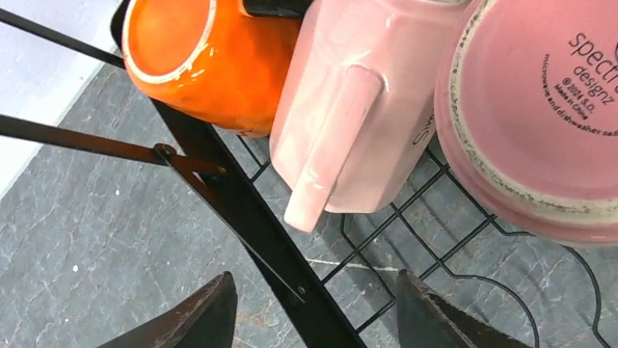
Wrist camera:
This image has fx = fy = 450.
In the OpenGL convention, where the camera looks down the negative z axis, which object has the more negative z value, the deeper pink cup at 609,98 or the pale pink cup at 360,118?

the pale pink cup

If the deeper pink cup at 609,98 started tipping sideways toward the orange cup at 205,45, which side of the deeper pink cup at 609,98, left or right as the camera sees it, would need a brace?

left

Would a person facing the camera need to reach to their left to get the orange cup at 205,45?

no

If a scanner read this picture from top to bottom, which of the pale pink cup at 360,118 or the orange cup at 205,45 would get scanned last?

the pale pink cup

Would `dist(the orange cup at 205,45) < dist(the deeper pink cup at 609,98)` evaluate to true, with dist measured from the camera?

no

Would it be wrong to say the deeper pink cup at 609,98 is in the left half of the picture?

yes

